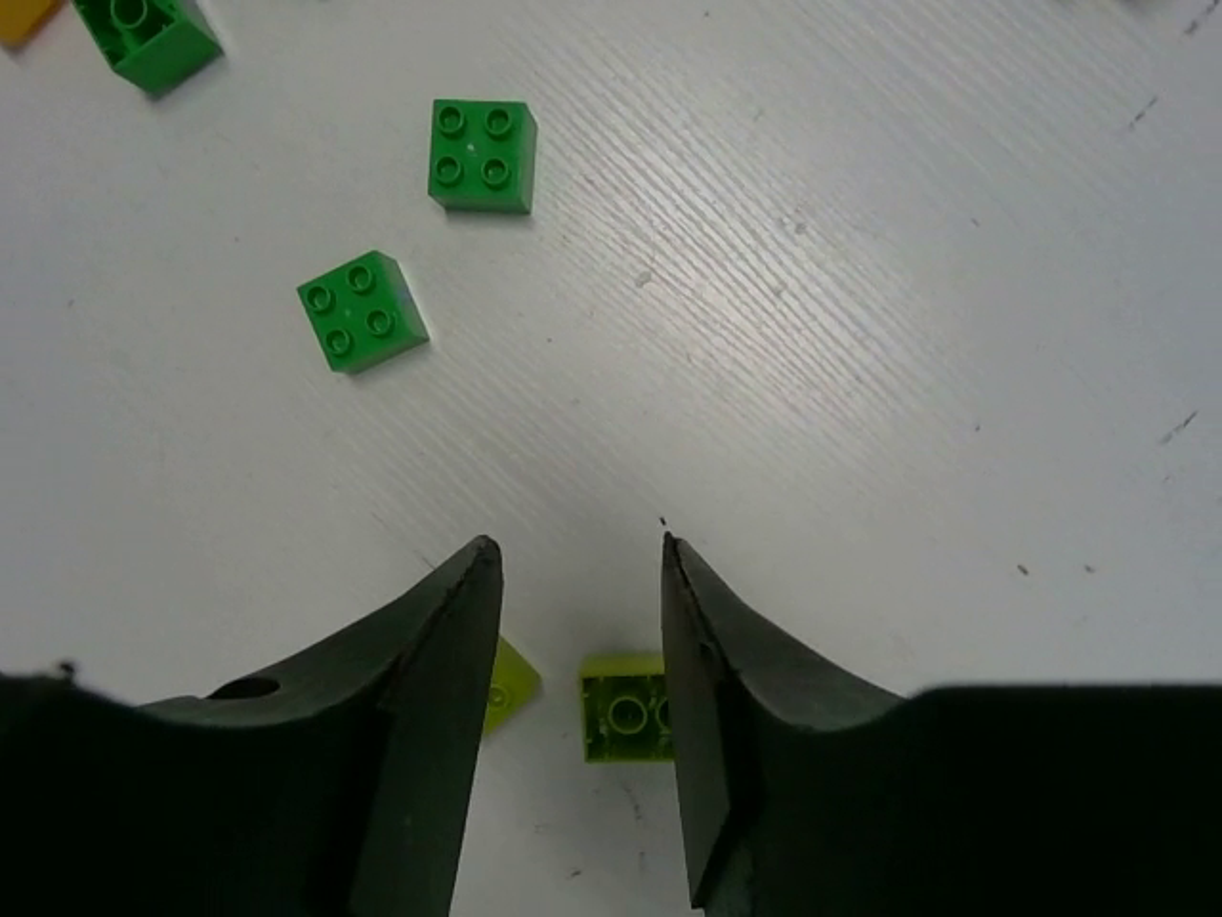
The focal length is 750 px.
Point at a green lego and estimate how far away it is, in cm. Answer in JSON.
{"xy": [482, 161], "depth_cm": 24.5}
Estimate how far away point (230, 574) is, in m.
0.287
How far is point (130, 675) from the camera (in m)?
0.295
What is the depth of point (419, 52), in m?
0.264
